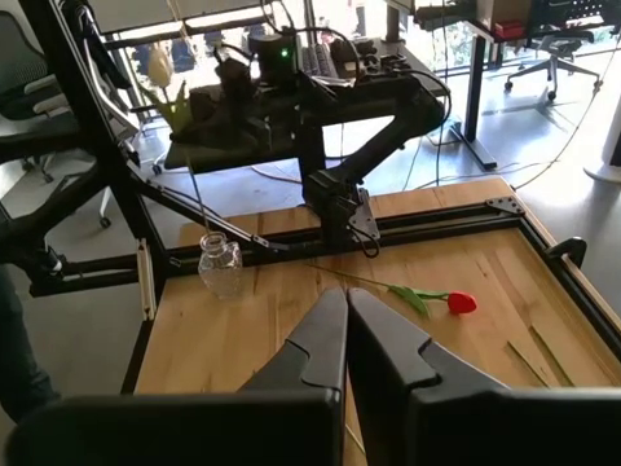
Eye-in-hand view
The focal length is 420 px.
the spot at (351, 202) camera distance (inches)	32
the spot at (96, 221) depth value (inches)	105
foreground pick, the spot at (237, 77) vs the spot at (334, 312)	spot at (334, 312)
dist the spot at (300, 306) to the spot at (334, 312) (inches)	27
